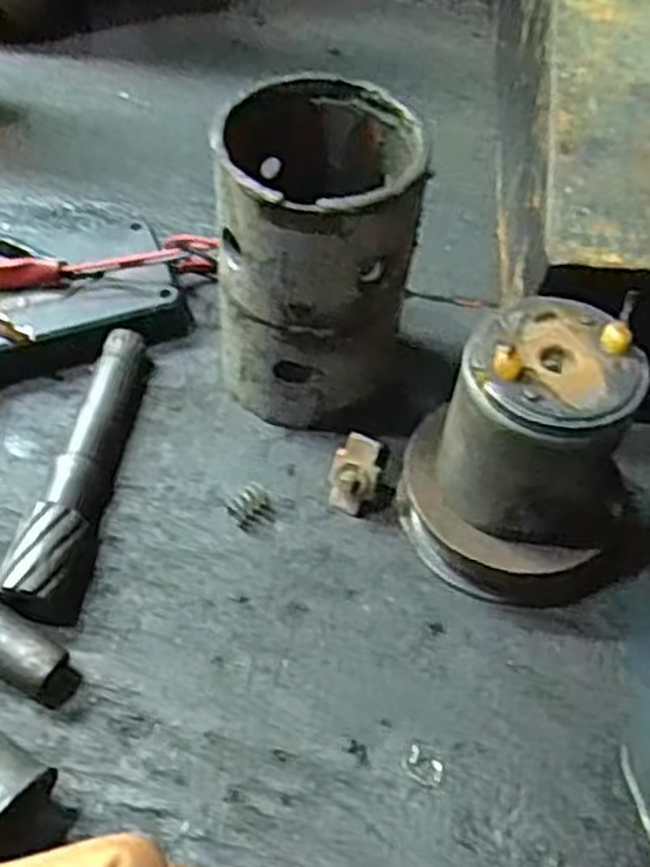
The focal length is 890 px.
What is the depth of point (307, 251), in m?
0.286
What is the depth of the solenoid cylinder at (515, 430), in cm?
27.9
